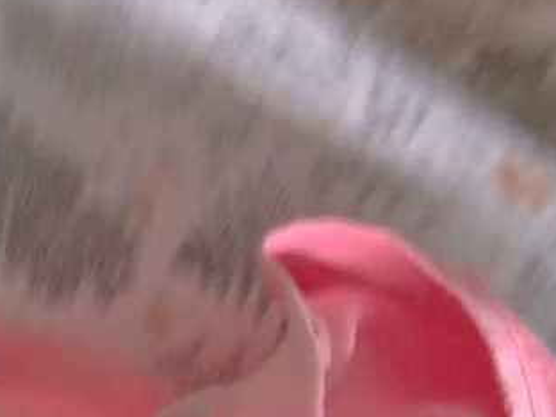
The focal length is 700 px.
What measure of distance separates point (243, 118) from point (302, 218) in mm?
68

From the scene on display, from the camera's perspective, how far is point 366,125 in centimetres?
48.2

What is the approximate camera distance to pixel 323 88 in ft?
1.52

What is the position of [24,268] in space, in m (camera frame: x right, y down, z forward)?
(-0.115, 0.026, 0.302)

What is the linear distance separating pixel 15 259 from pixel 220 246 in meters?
0.12

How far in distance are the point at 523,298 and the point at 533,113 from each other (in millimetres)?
167

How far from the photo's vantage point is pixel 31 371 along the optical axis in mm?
290

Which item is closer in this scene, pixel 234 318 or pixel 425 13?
pixel 234 318

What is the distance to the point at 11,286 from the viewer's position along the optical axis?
29.6cm

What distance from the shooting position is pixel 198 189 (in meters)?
0.38

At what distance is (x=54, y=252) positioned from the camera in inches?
12.36

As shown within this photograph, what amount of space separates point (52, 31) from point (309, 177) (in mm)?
173

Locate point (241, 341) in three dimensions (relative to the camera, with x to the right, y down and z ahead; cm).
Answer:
(-2.0, 7.2, 37.2)

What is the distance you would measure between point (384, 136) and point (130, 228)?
0.701ft

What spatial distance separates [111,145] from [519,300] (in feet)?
1.15

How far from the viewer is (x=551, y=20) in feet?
1.73

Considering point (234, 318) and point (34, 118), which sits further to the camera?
point (234, 318)

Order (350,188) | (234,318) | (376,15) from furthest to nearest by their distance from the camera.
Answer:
(376,15), (350,188), (234,318)

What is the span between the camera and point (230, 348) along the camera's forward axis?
14.42 inches

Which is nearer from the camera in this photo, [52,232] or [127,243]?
[52,232]

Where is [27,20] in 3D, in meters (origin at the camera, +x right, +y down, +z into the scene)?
(-0.122, -0.091, 0.335)

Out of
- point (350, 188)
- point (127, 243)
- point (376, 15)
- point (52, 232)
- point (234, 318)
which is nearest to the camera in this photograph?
point (52, 232)

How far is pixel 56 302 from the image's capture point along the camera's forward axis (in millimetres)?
308
